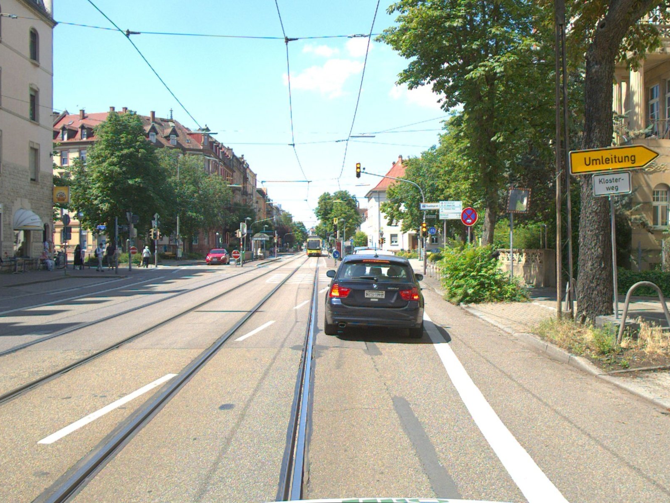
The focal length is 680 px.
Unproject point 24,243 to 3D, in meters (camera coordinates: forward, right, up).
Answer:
(41.14, -18.55, 0.45)

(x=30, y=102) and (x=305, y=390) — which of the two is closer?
(x=305, y=390)

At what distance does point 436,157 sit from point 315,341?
50414 millimetres

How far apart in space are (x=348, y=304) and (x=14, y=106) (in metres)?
34.6

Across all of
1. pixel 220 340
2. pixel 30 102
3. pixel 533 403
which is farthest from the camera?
pixel 30 102

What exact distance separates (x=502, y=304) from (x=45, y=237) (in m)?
34.0

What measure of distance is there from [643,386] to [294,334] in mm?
6096

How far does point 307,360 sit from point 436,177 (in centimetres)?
5136

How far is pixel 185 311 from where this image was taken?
1698 centimetres

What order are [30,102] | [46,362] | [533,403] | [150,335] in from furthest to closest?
[30,102]
[150,335]
[46,362]
[533,403]

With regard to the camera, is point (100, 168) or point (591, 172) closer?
point (591, 172)

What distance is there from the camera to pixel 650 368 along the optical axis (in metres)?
9.06

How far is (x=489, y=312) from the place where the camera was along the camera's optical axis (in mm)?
17518

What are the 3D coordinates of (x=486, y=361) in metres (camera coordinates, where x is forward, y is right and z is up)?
(9.65, 2.18, -1.50)

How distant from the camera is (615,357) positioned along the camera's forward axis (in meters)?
9.55

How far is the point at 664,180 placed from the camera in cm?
2723

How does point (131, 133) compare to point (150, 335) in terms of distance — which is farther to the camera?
point (131, 133)

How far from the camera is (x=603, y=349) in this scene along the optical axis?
992cm

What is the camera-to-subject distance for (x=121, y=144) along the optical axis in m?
61.4

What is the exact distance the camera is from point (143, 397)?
703cm

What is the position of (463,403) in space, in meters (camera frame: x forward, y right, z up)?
(6.81, 1.30, -1.46)

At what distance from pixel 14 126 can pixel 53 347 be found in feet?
107

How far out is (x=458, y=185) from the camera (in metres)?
48.4
